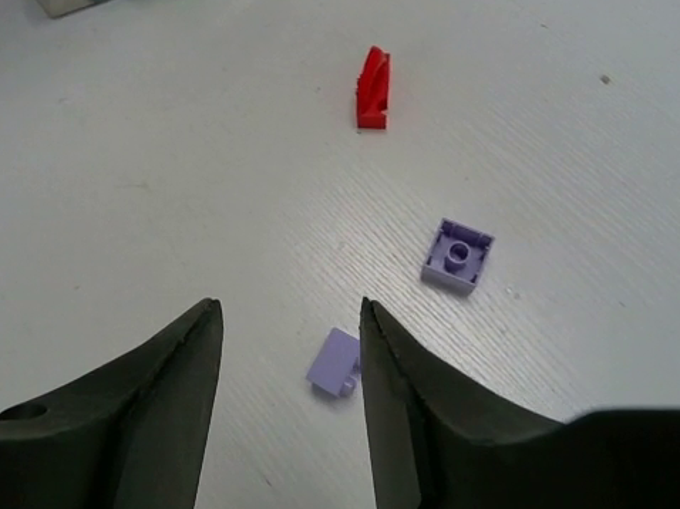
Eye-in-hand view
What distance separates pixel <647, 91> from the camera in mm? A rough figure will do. 362
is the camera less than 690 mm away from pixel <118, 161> Yep.
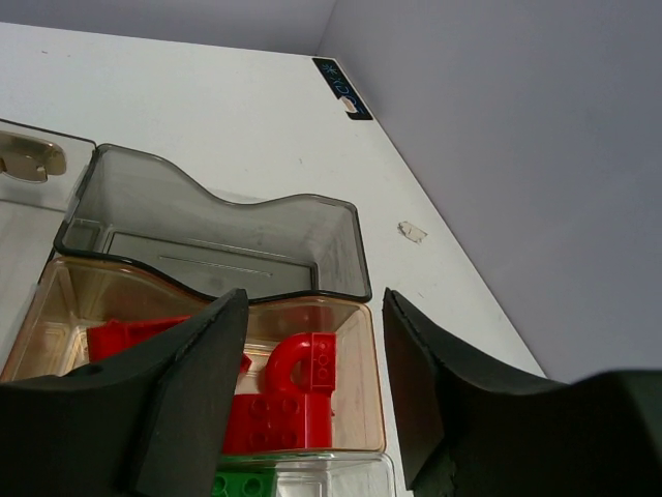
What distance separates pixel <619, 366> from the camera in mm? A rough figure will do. 302
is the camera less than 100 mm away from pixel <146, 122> Nope.
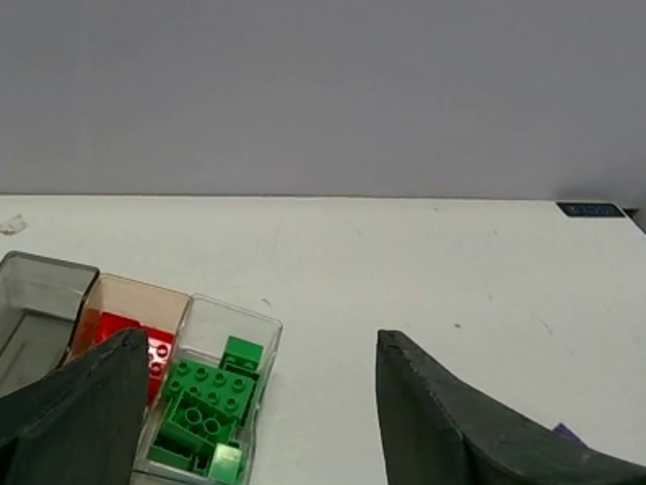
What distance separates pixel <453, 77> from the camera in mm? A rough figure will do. 737
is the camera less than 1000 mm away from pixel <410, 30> Yep.
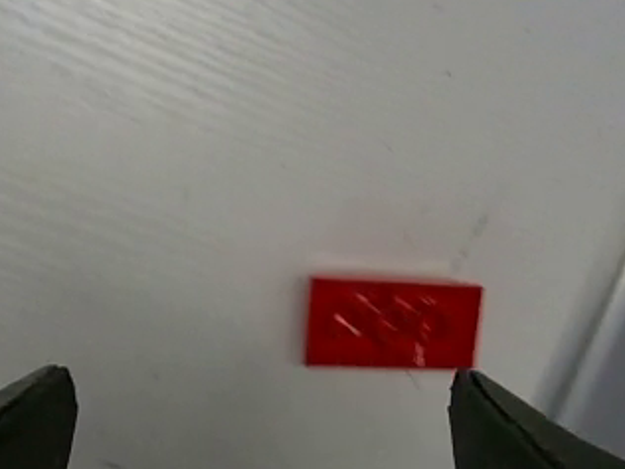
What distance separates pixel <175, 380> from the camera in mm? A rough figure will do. 279
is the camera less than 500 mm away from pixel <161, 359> Yep.
